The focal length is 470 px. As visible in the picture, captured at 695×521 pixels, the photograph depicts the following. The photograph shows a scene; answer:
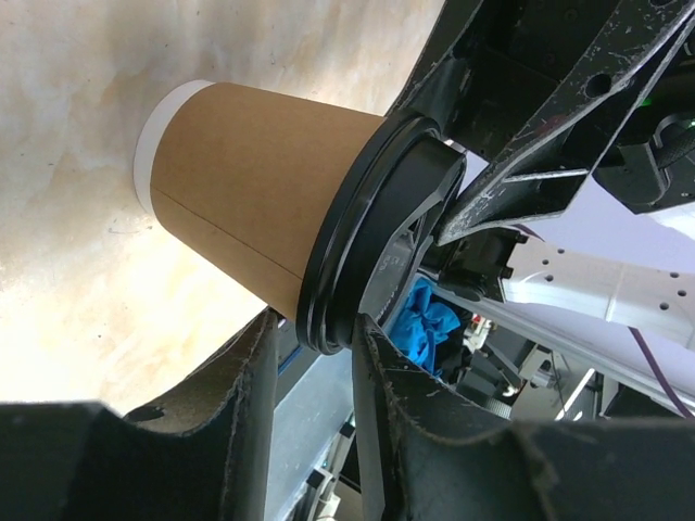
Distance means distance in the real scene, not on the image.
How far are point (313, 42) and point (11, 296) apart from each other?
0.18m

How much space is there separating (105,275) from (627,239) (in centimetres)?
83.2

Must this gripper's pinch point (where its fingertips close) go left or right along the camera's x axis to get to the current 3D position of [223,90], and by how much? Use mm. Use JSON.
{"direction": "left", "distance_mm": 34}

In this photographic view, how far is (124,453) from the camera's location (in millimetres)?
40

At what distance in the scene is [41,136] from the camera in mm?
130

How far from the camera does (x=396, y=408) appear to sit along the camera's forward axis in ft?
0.25

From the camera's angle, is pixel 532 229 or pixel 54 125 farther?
pixel 532 229

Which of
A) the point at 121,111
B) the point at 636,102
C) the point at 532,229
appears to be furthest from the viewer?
the point at 532,229

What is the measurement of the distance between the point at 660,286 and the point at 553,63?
1.148ft

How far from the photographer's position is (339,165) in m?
0.14

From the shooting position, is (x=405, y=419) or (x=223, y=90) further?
(x=223, y=90)

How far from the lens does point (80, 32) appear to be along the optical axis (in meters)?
0.13

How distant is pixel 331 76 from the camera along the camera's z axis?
0.909ft

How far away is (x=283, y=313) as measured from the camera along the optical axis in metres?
0.15

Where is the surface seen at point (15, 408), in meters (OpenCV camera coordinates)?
(-0.024, 0.011, 0.032)

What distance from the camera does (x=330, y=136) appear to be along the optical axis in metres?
0.14

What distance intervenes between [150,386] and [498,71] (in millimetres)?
237

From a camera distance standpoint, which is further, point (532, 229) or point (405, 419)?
point (532, 229)

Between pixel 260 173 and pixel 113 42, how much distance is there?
0.199ft

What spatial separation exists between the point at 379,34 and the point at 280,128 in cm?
20.3

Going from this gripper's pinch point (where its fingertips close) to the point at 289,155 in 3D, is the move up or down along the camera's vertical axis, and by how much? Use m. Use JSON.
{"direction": "up", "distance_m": 0.051}

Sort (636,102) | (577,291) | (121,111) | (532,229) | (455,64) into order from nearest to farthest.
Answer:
1. (121,111)
2. (636,102)
3. (455,64)
4. (577,291)
5. (532,229)

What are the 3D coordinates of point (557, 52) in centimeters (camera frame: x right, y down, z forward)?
(9.0, -9.0, 20.9)

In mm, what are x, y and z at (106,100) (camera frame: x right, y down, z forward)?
(-78, -52, 145)

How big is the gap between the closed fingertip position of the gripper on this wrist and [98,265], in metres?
0.09

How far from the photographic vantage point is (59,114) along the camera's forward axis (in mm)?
132

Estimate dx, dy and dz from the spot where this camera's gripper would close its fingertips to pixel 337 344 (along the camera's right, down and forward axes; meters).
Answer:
(0.008, 0.007, 0.000)
